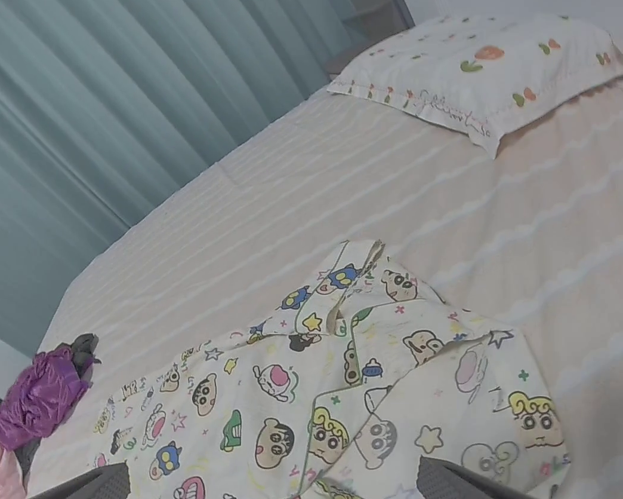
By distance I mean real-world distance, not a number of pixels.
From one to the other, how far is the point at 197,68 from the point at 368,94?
0.91 m

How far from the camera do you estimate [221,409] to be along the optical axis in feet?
1.04

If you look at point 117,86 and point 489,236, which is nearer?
point 489,236

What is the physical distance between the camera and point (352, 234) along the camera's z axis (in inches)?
17.50

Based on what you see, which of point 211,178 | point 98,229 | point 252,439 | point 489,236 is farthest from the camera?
point 98,229

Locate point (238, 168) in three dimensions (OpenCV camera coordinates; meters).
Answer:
(-0.226, -0.263, 0.981)

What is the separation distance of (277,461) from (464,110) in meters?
0.53

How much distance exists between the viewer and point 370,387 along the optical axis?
0.27 metres

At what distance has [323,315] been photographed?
0.33 m

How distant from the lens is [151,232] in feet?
3.43

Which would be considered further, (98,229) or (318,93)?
(98,229)

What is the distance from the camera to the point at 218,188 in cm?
95.6

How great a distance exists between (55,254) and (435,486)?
82.94 inches

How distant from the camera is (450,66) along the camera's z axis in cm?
48.9

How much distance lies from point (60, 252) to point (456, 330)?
2.03 meters

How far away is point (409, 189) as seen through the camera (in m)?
0.46

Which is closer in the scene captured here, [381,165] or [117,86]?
[381,165]

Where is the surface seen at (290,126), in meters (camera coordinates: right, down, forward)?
(-0.060, -0.409, 1.017)

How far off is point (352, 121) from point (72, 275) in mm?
1830

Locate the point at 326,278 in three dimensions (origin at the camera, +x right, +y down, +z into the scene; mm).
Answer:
(18, 34, 369)

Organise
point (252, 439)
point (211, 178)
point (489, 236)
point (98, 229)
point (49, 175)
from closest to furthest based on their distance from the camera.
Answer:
point (252, 439), point (489, 236), point (211, 178), point (49, 175), point (98, 229)

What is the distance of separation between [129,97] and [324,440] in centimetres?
159.3

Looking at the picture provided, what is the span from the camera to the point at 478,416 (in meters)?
0.19
